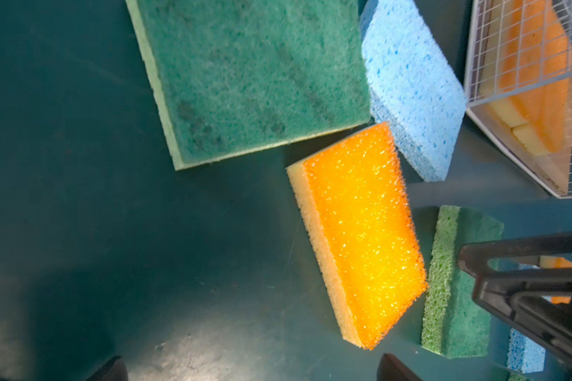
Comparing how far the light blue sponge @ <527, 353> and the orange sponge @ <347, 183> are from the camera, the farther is the light blue sponge.
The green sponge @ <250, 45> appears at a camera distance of 4 in.
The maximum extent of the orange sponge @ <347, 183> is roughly 4 in.
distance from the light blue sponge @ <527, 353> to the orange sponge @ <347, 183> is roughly 13 in
